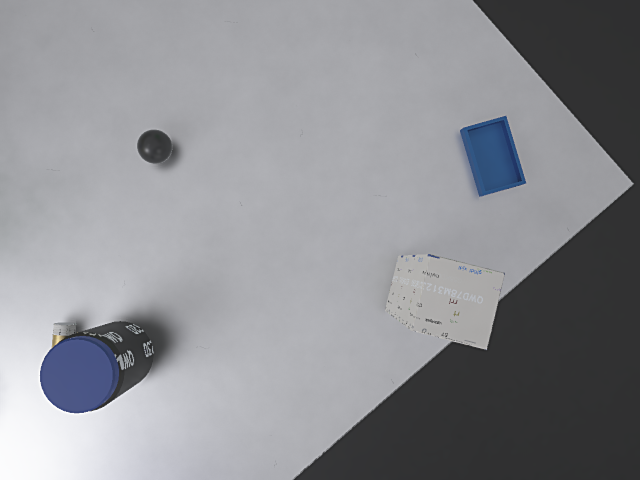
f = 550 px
How far into the scene is the box at [445, 298], counting from the camera? 20 inches
How distant is pixel [449, 249] from the ball at [154, 146]? 15 inches
From this vantage point, how far off is the tray at [492, 156]? 28 inches
Compute the depth of pixel [113, 329] in camera coordinates. 25 inches
Tell me the distance from the viewpoint to the ball at [154, 146]. 27 inches
For pixel [405, 36] and the jar at [95, 366], whose distance to the camera is larger? Pixel [405, 36]
Need the closer of pixel [543, 299] and pixel [474, 127] to the camera. Pixel [474, 127]
